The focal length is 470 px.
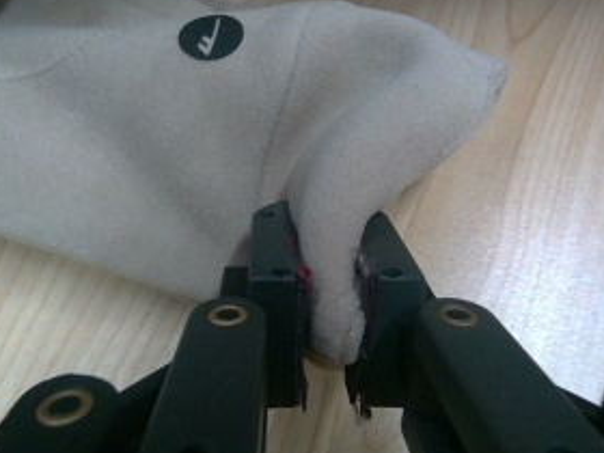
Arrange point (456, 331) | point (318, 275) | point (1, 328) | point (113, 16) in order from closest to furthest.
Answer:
point (456, 331) < point (318, 275) < point (1, 328) < point (113, 16)

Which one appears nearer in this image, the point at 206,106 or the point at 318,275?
the point at 318,275

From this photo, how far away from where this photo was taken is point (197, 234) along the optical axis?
11.0 centimetres

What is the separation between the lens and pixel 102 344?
0.12 metres

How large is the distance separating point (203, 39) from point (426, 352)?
106 mm

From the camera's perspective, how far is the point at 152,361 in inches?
4.38

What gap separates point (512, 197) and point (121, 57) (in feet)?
0.37

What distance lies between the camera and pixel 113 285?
0.11 metres

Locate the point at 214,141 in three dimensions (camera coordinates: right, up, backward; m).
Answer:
(-0.023, 0.022, -0.119)

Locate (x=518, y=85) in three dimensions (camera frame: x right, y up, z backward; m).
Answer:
(0.064, 0.042, -0.144)

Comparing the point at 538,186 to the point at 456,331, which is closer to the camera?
the point at 456,331

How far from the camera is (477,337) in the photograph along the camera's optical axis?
0.07 m

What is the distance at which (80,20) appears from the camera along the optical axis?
14.7 cm

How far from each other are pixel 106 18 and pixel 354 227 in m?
0.12

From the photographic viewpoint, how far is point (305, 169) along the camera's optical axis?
108 millimetres

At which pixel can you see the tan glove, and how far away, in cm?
(139,152), 12.0 cm

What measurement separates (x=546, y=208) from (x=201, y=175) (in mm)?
91

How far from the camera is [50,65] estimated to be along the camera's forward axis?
128mm
